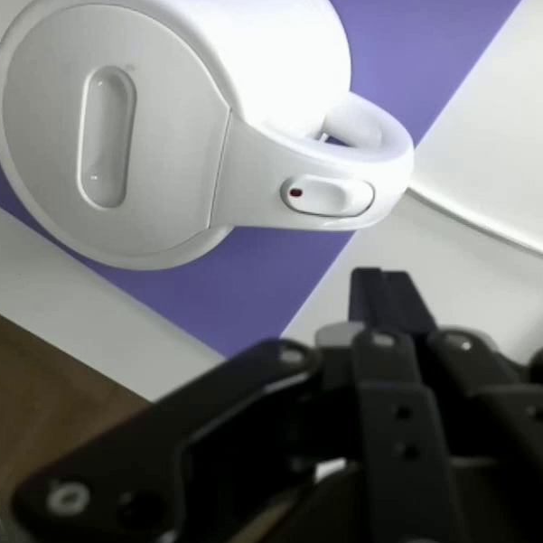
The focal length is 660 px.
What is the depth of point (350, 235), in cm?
44.7
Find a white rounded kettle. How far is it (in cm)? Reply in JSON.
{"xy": [154, 96], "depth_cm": 25.5}
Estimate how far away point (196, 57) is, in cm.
24.8
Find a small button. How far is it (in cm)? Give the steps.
Location: (319, 195)
Edges: (281, 192), (372, 200)
Apparent size = sqrt((372 - 281)^2 + (200 - 192)^2) = 91 px
Physical size ≈ 3.8 cm
Depth = focal length * physical size / apparent size = 660 * 3.8 / 91 = 27.6 cm
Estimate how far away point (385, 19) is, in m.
0.391
